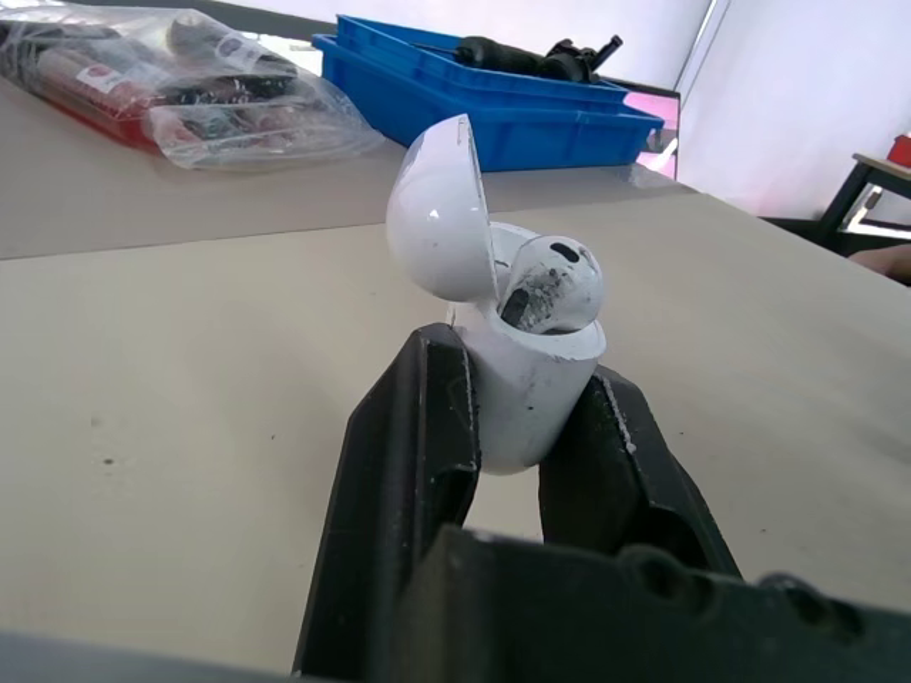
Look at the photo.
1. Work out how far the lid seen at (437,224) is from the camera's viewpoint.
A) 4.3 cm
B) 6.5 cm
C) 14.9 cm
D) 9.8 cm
B
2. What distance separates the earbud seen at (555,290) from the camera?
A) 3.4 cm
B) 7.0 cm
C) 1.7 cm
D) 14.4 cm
B
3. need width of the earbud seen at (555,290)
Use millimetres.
12 mm
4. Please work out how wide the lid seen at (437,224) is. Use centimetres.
1.3 cm
